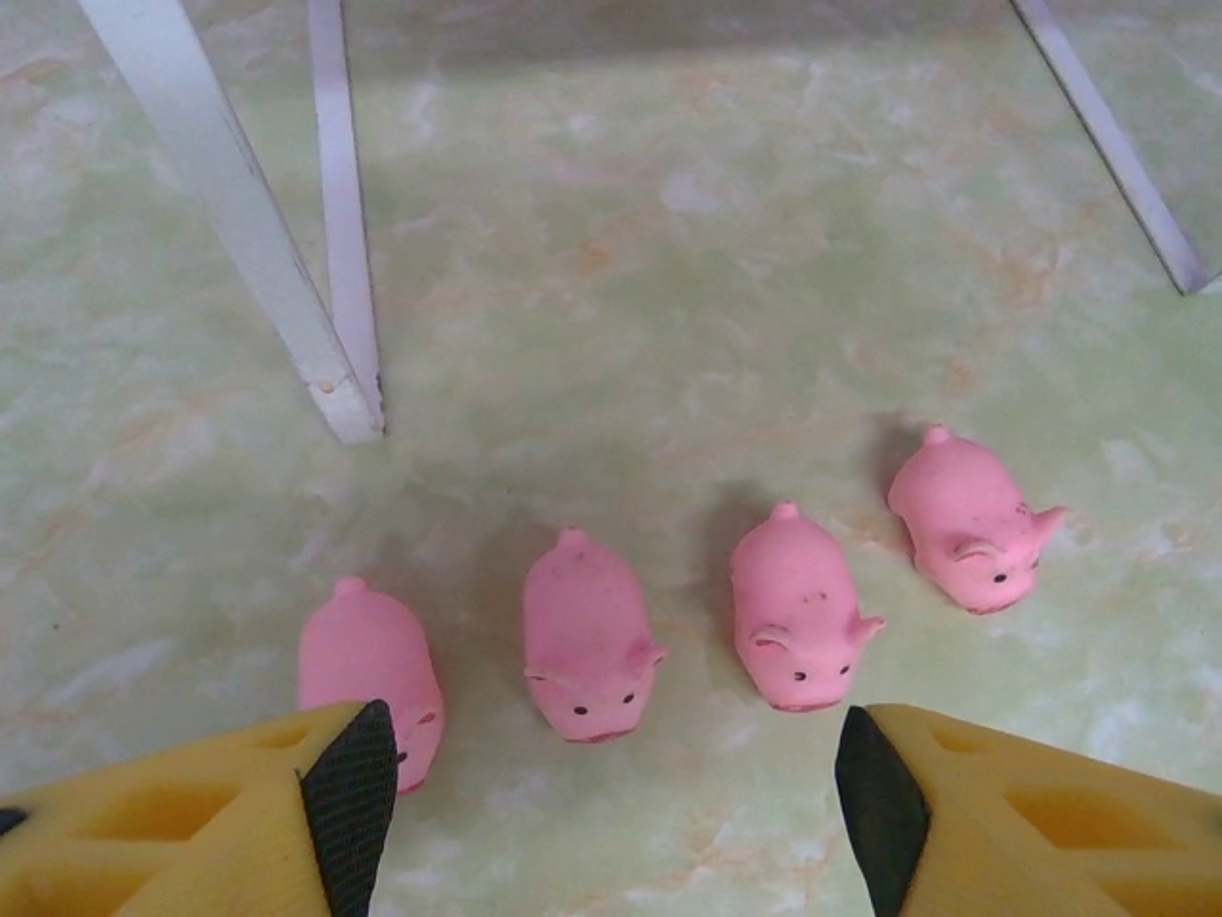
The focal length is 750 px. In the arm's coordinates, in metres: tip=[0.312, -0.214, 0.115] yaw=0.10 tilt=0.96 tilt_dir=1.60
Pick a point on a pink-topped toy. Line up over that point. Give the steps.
Pink-topped toy: at (978, 535)
Where the gripper would land: (582, 746)
Error right in the image: about 0.099 m
Error up in the image: about 0.050 m
Image right, in the arm's axes = (cos(yaw), sin(yaw)) = (cos(0.10), sin(0.10)) = (0.995, 0.100)
Image up, in the arm's axes = (-sin(yaw), cos(yaw)) = (-0.100, 0.995)
Move = error right * image right + error up * image up = 0.099 * (0.995, 0.100) + 0.050 * (-0.100, 0.995) = (0.094, 0.060) m
Target = tip + move = (0.312, -0.214) + (0.094, 0.060) = (0.406, -0.154) m
Distance to move = sqrt(0.094^2 + 0.060^2) = 0.112 m
Lined up already (within 0.02 m)? 0.112 >= 0.02, so no
